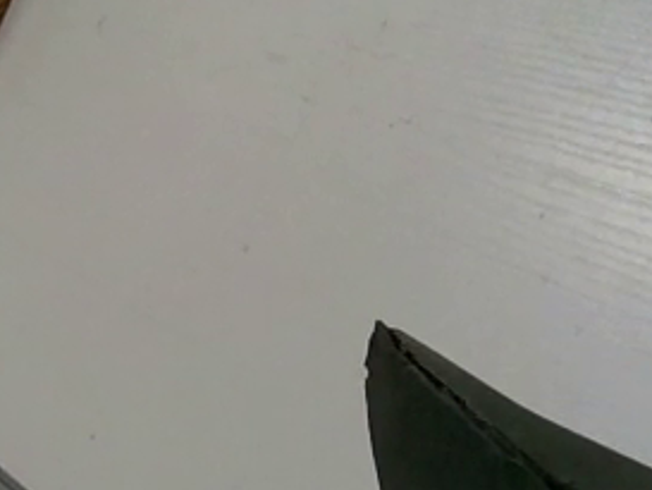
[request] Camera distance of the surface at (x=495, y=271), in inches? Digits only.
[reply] 12.6
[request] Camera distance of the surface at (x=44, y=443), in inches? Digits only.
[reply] 15.4
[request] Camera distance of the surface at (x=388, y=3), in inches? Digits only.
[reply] 14.3
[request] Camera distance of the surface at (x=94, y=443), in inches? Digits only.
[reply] 14.9
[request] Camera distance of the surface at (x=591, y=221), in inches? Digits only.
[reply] 12.2
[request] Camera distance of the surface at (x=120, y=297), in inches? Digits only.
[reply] 15.3
